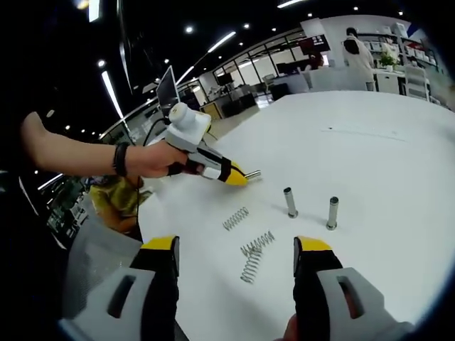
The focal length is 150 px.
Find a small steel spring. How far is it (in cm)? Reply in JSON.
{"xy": [240, 214], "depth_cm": 27.9}
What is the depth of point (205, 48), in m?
3.795
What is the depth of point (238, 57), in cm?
467.9
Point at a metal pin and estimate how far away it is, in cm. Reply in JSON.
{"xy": [293, 212], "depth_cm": 21.9}
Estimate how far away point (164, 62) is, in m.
3.498
